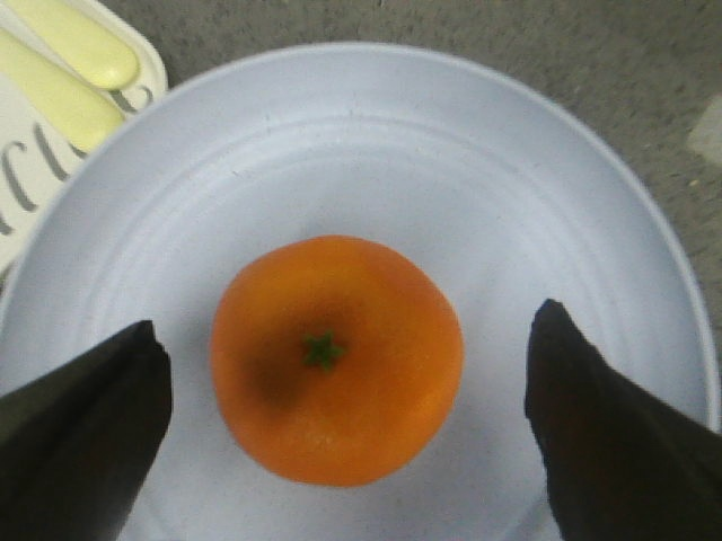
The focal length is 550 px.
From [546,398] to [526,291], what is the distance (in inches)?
4.15

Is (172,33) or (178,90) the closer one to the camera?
(178,90)

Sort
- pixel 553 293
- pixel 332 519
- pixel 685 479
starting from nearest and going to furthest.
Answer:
pixel 685 479 < pixel 332 519 < pixel 553 293

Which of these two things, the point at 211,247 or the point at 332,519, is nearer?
the point at 332,519

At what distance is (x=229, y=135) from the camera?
206 mm

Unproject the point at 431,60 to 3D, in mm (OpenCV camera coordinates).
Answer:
(25, -67, 200)

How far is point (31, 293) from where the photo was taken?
178 millimetres

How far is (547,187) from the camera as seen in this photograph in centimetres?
20.2

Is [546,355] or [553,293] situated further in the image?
[553,293]

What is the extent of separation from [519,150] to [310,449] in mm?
129

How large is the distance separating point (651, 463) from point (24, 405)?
8.0 cm

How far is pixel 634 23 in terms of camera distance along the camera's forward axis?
0.796ft

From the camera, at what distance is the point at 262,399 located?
0.454 ft

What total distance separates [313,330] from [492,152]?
0.350ft

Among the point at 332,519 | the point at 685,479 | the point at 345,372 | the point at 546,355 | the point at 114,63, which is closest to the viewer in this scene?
the point at 685,479

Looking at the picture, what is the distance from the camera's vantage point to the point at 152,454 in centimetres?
9.8

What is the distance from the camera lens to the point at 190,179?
205 millimetres

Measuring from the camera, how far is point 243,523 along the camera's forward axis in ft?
0.584

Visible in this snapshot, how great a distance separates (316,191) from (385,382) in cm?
9.6

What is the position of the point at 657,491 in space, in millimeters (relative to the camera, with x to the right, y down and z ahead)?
(37, 31, 70)

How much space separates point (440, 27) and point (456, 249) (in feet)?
0.340

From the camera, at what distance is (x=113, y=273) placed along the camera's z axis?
195 millimetres

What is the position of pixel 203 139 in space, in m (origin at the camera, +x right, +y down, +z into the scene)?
(-0.058, -0.039, 0.203)
